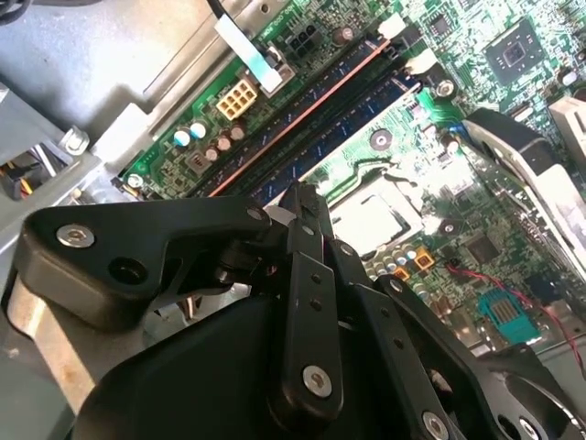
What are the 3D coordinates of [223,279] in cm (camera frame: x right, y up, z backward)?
(-2.0, -1.7, -10.5)

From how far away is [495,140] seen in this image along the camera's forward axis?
138 mm

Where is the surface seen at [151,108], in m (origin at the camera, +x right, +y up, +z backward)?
(-0.078, 0.061, -0.199)

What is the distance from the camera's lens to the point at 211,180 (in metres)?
0.195

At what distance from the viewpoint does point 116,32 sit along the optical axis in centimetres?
18.2

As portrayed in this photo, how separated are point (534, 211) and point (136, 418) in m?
0.155

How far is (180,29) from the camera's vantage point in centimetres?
18.1

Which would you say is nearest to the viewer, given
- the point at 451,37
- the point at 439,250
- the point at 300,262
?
the point at 300,262

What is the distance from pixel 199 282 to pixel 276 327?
0.035 m

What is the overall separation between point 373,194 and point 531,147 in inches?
3.50

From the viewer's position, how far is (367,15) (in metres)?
0.162

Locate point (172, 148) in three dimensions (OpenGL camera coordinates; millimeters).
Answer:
(-65, 38, -197)

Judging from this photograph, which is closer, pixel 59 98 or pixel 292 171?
pixel 292 171

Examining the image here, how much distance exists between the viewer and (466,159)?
0.200 m

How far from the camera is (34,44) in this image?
18.4 cm

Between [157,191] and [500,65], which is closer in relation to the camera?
[500,65]

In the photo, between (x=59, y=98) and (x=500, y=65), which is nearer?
(x=500, y=65)

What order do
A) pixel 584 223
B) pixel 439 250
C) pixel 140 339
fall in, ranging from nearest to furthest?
pixel 140 339
pixel 584 223
pixel 439 250

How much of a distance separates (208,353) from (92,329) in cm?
2.2

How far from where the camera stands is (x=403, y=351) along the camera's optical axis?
7.9cm

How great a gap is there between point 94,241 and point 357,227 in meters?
0.167

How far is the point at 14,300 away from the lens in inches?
2.69

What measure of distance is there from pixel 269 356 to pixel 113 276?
1.31 inches
